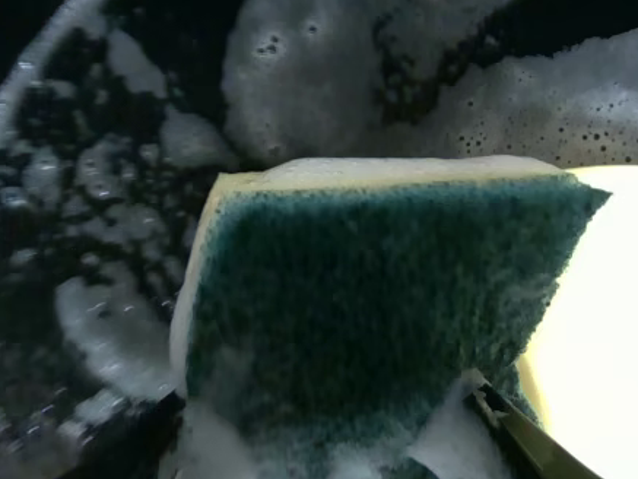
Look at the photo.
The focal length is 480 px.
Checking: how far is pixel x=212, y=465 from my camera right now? Estimated at 9.0 cm.
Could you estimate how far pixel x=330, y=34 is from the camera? Roughly 11.3 cm.
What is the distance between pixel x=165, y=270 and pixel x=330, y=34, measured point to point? It's about 7.0 cm.
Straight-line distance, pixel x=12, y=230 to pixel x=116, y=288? The distance is about 2.8 cm.
